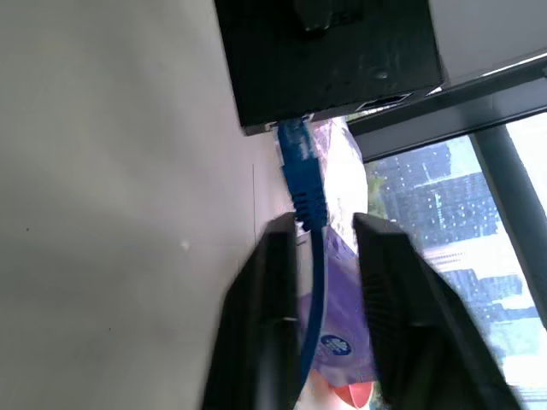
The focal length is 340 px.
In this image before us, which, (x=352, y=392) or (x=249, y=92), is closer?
(x=249, y=92)

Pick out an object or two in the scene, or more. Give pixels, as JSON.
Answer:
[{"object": "still-plugged blue Ethernet cable", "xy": [300, 176]}]

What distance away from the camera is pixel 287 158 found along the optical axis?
0.088 metres

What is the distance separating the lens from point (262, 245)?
3.11 inches

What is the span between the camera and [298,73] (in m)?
0.088

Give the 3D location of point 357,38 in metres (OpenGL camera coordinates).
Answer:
(0.023, 0.043, -0.087)

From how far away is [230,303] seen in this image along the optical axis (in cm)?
6.9

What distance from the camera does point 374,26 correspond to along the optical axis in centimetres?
8.7

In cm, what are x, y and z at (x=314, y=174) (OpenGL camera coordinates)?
(1.2, 0.8, -8.9)

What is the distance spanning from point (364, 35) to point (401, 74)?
14mm

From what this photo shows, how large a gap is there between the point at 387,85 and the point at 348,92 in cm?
1.0

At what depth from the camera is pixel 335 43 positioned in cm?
8.7

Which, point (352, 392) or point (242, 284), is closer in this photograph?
point (242, 284)

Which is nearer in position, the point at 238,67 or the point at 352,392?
the point at 238,67

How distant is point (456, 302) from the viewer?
7.0 centimetres

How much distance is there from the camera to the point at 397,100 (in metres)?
0.092
